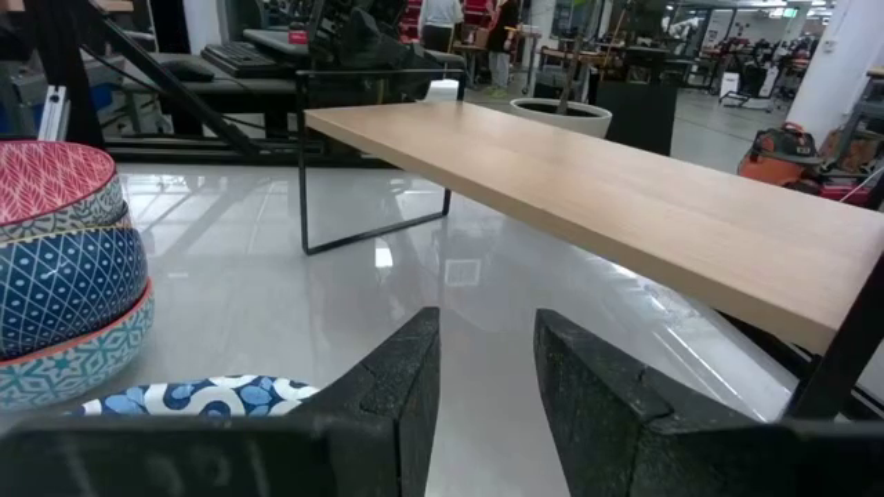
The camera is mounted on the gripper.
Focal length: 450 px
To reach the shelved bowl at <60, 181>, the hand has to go left.
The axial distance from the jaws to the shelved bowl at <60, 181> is 0.169 m.
